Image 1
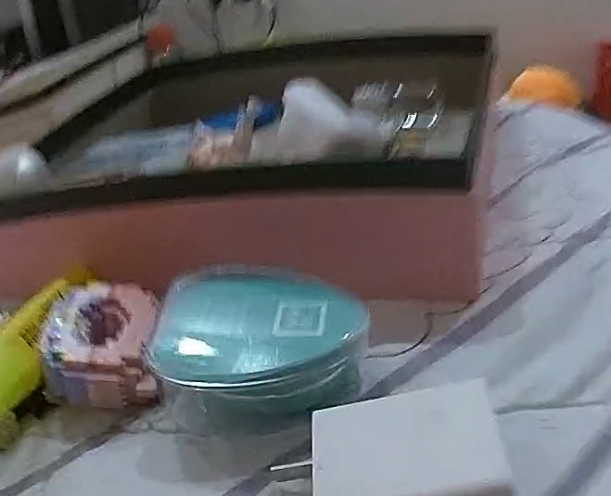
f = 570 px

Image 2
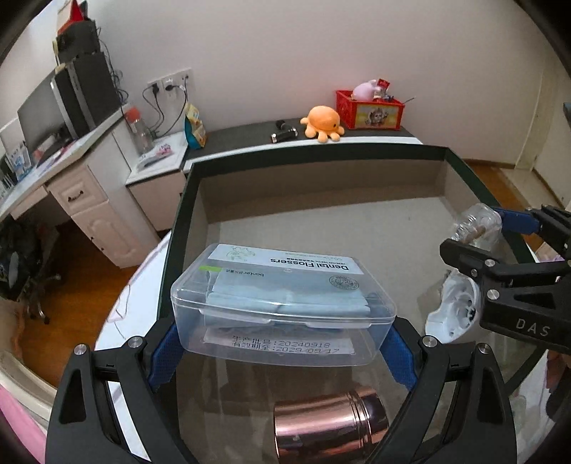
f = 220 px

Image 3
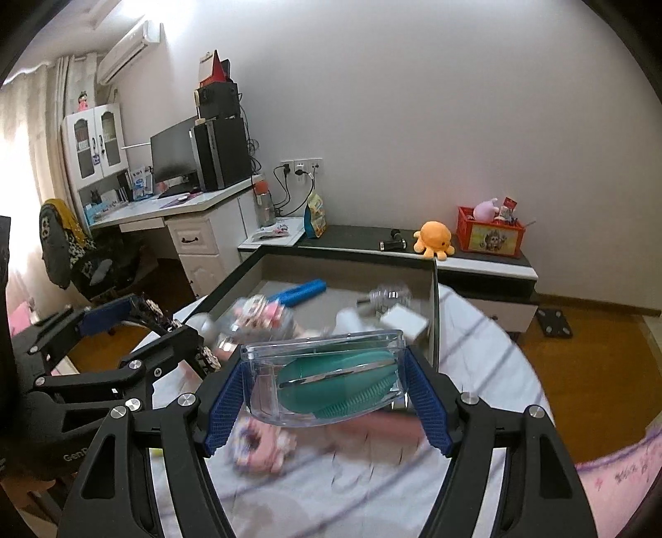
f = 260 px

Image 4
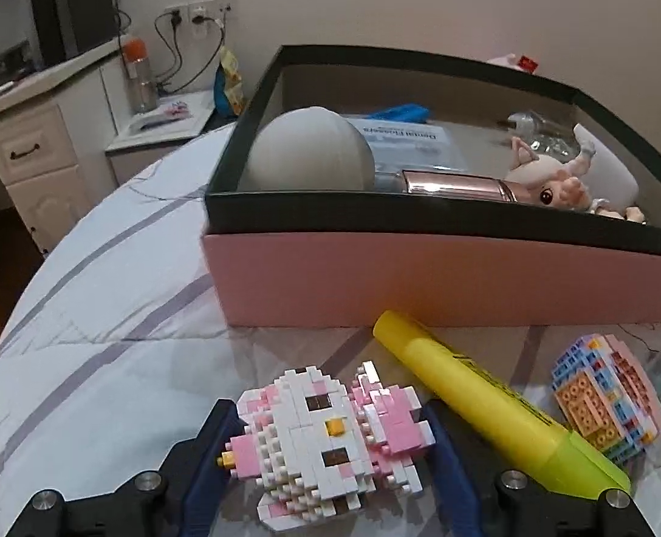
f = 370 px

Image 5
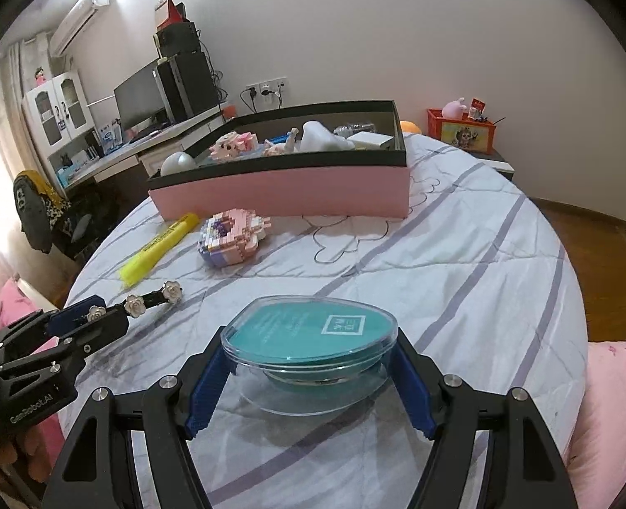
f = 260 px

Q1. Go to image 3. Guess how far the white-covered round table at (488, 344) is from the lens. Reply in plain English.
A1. The camera sees the white-covered round table at (488, 344) at a depth of 26.1 cm.

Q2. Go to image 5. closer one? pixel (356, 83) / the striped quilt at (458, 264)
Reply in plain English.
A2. Comparing pixel (356, 83) and the striped quilt at (458, 264), the smaller distance from the camera belongs to the striped quilt at (458, 264).

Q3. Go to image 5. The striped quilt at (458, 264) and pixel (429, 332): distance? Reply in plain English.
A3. Measured point to point, the striped quilt at (458, 264) and pixel (429, 332) are 5.8 cm apart.

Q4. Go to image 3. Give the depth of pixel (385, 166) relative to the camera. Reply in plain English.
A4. In camera coordinates, pixel (385, 166) has a depth of 116.8 cm.

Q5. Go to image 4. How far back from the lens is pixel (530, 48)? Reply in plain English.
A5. The depth of pixel (530, 48) is 107.5 cm.

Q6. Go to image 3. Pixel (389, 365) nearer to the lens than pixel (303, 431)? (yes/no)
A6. yes

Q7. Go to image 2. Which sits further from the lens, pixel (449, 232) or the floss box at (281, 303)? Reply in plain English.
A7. Between the floss box at (281, 303) and pixel (449, 232), the one lying at greater depth is pixel (449, 232).

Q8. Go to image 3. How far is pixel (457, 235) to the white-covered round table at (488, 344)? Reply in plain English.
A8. The estimated distance from the white-covered round table at (488, 344) to pixel (457, 235) is 111.0 cm.

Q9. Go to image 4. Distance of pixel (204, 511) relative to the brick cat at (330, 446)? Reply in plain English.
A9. The segment joining the brick cat at (330, 446) and pixel (204, 511) has a length of 3.6 cm.

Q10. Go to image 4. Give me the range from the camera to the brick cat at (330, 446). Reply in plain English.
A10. Relative to the camera, the brick cat at (330, 446) sits at a depth of 8.7 cm.

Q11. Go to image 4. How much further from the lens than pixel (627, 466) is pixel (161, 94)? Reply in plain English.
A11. Behind pixel (627, 466), at a greater camera distance, sits pixel (161, 94), by 104.9 cm.

